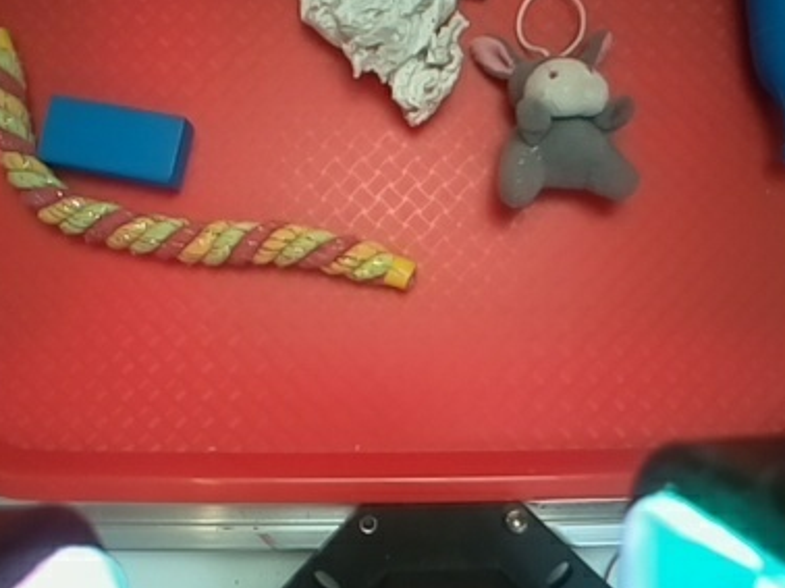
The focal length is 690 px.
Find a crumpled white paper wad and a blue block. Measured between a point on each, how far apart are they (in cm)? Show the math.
Crumpled white paper wad: pixel (385, 7), depth ~ 27.2 cm
Blue block: pixel (115, 142), depth ~ 28.1 cm
Gap across the image ~ 12.3 cm
Depth gap = 28.1 - 27.2 = 0.9 cm
Total distance = sqrt(gap across the image**2 + depth gap**2) = sqrt(12.3**2 + 0.9**2) = 12.3 cm
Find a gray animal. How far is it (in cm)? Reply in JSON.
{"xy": [559, 125], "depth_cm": 26.7}
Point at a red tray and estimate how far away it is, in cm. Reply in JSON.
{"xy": [374, 399], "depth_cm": 28.4}
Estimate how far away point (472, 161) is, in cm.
29.2
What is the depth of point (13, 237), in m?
0.286
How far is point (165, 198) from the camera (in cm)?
28.8
